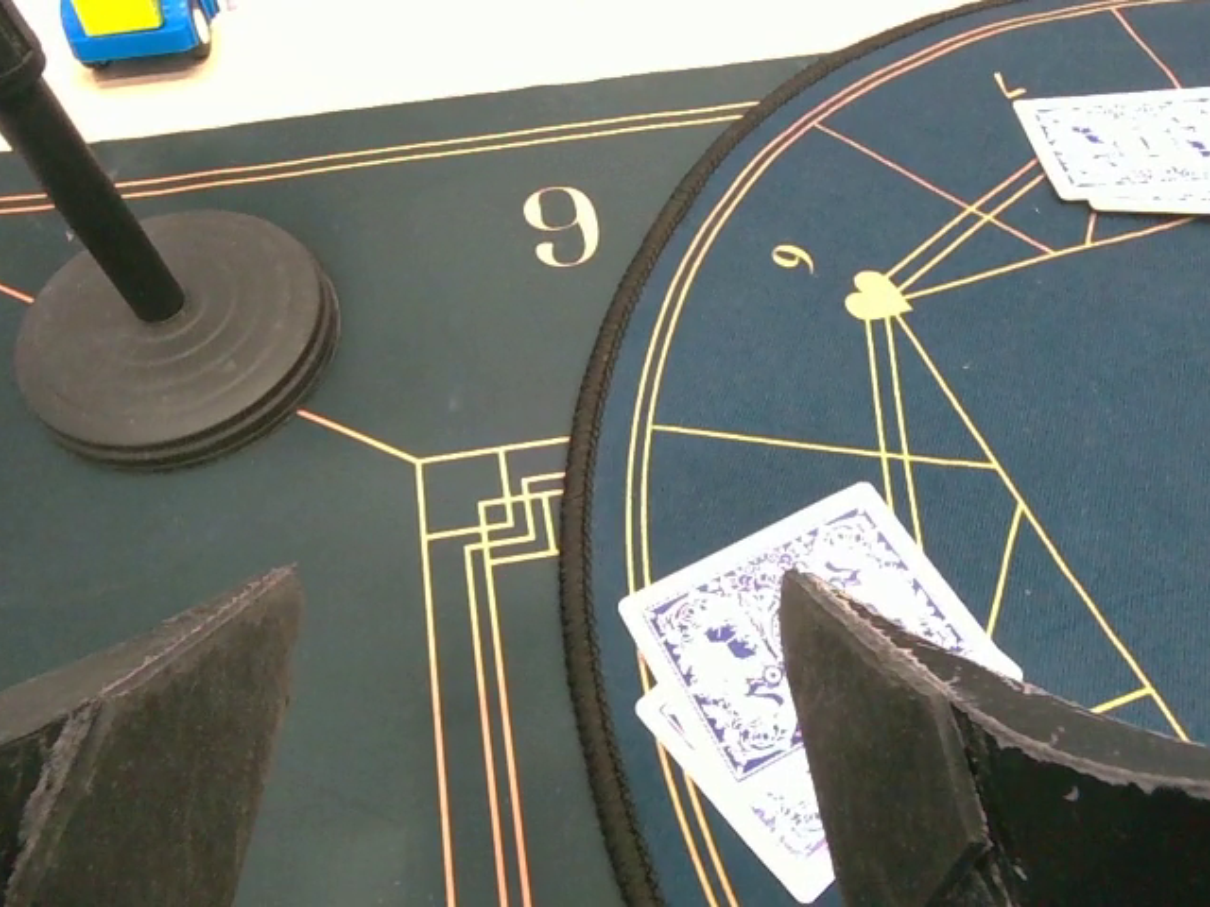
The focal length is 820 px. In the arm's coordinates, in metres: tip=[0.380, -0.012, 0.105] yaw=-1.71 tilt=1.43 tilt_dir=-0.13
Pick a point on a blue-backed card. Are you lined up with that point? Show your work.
Blue-backed card: at (1133, 140)
Where the gripper would land if lowered straight down: (566, 725)
Error right in the image ~ 0.232 m
Error up in the image ~ 0.228 m
Image right, in the arm's axes = (cos(yaw), sin(yaw)) = (cos(-1.71), sin(-1.71)) = (-0.139, -0.990)
Image up, in the arm's axes = (-sin(yaw), cos(yaw)) = (0.990, -0.139)
Move = error right * image right + error up * image up = 0.232 * (-0.139, -0.990) + 0.228 * (0.990, -0.139) = (0.193, -0.261) m
Target = tip + move = (0.380, -0.012) + (0.193, -0.261) = (0.573, -0.273) m
Length of the move = sqrt(0.193**2 + (-0.261)**2) = 0.325 m
Lined up (within 0.02 m)? 0.325 >= 0.02, so no
